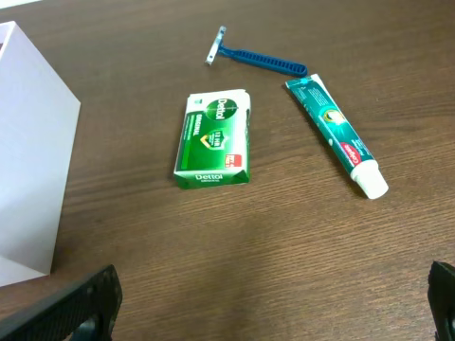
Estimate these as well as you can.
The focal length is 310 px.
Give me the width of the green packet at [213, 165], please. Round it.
around 6 centimeters
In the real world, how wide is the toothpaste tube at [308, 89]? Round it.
around 2 centimeters
